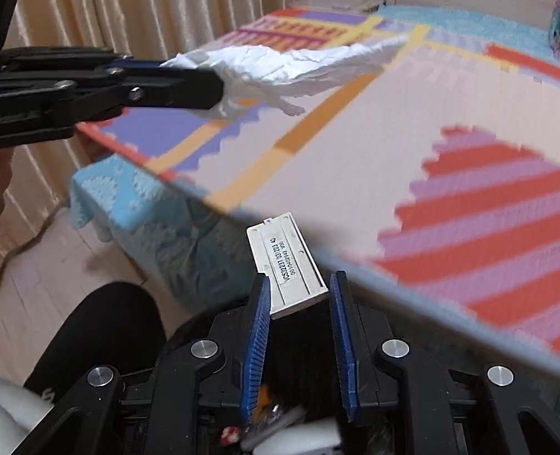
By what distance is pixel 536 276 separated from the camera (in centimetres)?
17.3

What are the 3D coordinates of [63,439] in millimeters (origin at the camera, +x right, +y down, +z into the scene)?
(-46, 45, 51)

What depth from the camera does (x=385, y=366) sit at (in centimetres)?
7.4

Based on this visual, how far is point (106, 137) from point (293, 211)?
0.841 ft

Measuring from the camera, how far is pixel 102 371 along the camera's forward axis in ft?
0.232

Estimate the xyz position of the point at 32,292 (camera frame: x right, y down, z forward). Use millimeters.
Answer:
(-1009, 278, 1105)

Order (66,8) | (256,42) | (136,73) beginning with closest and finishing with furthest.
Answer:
(136,73)
(256,42)
(66,8)

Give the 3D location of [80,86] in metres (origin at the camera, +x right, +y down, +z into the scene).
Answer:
(-0.074, -0.050, 0.102)

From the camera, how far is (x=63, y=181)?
1.313 m

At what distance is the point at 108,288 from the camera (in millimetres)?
515

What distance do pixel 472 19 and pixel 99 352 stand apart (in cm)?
199.5

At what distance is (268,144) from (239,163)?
0.033 m

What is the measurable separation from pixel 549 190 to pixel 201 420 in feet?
0.938

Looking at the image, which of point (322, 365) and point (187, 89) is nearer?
point (187, 89)

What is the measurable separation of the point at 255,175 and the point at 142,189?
0.524 meters

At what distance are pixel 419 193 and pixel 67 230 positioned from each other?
151.3cm

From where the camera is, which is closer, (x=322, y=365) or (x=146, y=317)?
(x=322, y=365)

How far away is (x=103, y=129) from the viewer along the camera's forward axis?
367 millimetres

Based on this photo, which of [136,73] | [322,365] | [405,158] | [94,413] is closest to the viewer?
[94,413]

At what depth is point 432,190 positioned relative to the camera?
9.21 inches

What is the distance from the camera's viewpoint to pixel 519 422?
48 mm

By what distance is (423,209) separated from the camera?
22.4 cm

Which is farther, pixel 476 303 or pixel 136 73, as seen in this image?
pixel 476 303
